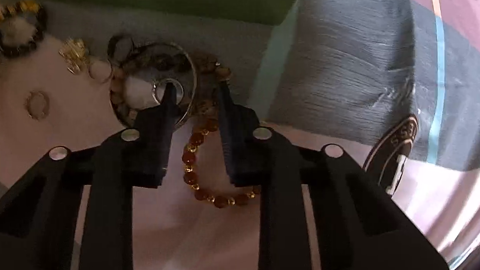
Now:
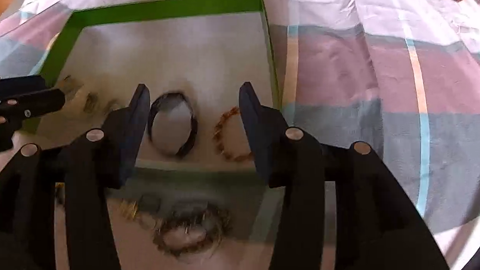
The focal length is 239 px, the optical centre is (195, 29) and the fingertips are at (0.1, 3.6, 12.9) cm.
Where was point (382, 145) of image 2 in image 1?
[409, 18]
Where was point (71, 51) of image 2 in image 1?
out of view
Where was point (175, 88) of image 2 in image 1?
out of view
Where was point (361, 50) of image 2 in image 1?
out of view
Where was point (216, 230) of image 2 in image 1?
[192, 85]
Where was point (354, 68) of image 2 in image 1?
out of view
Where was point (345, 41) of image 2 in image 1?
out of view
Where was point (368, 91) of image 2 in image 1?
out of view
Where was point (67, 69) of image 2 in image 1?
out of view
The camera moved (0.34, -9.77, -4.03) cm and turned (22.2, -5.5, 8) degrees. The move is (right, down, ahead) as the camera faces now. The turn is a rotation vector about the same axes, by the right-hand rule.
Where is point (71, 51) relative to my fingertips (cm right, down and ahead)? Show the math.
In image 1: out of view, so can't triangulate
Estimated depth ≈ 32.1 cm
Right of the camera ≈ -18.5 cm
Down from the camera ≈ 3.2 cm
Offset = (right, down, depth) - fingertips = (-18.5, 3.2, 32.1) - (0.1, 3.6, 12.9) = (-18.6, -0.4, 19.2) cm
Would the fingertips close on that exact spot? no
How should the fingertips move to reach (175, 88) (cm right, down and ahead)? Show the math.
In image 1: out of view, so can't triangulate
Estimated depth ≈ 28.8 cm
Right of the camera ≈ -2.5 cm
Down from the camera ≈ 7.3 cm
Offset = (right, down, depth) - fingertips = (-2.5, 7.3, 28.8) - (0.1, 3.6, 12.9) = (-2.6, 3.7, 15.9) cm
Would the fingertips close on that exact spot? no
